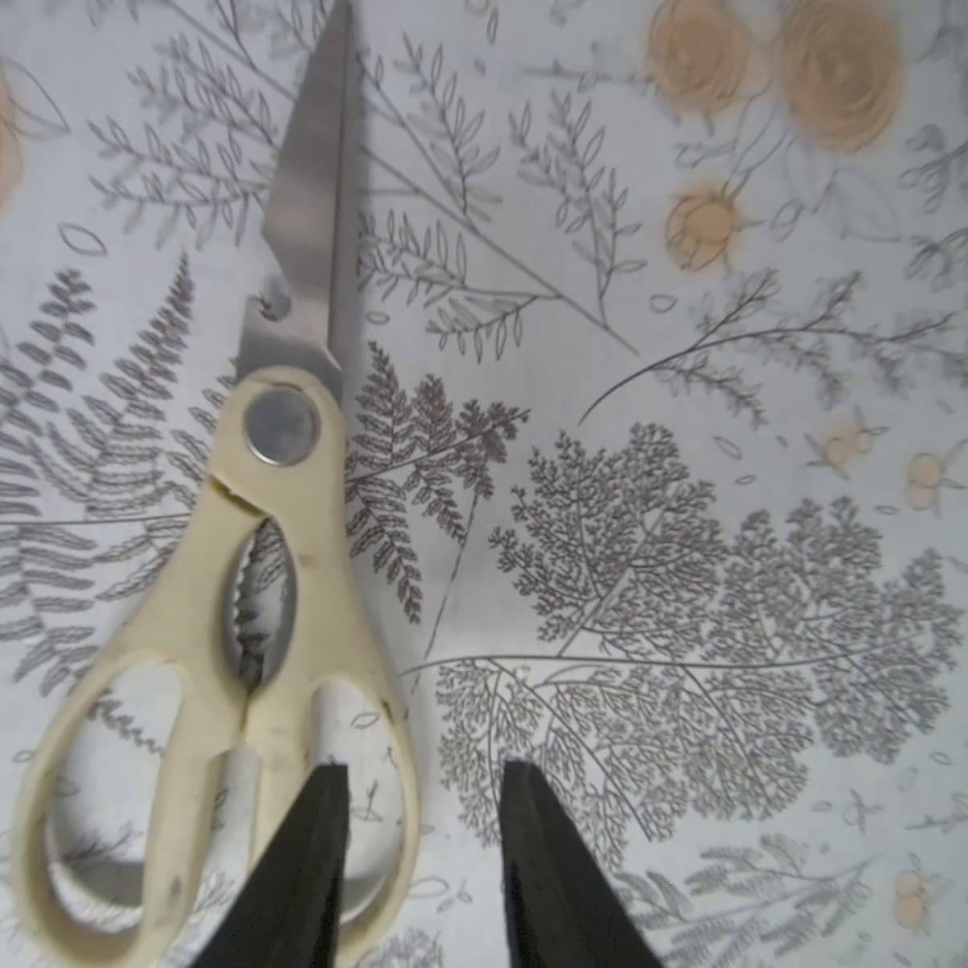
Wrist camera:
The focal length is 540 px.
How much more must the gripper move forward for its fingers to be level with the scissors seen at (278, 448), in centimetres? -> 4.0 centimetres.
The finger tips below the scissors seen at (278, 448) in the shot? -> Yes.
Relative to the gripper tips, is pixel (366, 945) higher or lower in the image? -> Pixel (366, 945) is lower in the image.
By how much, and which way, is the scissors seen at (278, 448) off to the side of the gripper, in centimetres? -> 3.1 centimetres to the left, more or less.
